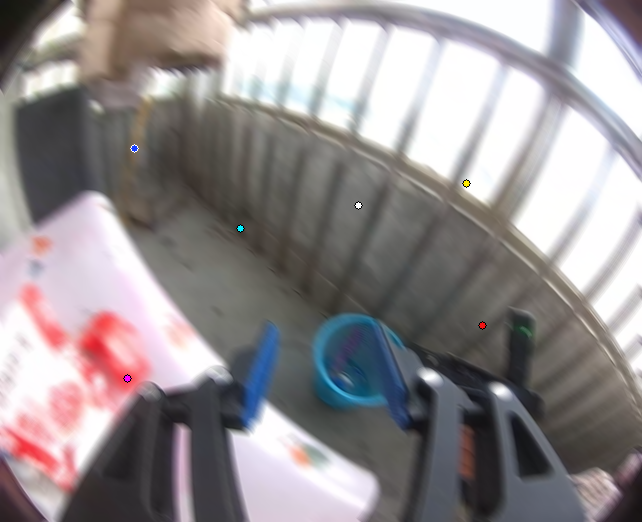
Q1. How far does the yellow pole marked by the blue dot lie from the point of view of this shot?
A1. 82.0 centimeters.

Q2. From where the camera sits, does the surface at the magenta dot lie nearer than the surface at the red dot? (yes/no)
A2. Yes.

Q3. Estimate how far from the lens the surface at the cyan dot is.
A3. 110.1 centimeters.

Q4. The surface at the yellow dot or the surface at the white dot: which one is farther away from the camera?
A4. The surface at the white dot.

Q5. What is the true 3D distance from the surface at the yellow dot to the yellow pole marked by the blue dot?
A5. 137.8 centimeters.

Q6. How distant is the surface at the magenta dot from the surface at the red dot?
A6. 87.0 centimeters.

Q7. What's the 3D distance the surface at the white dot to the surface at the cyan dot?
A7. 59.8 centimeters.

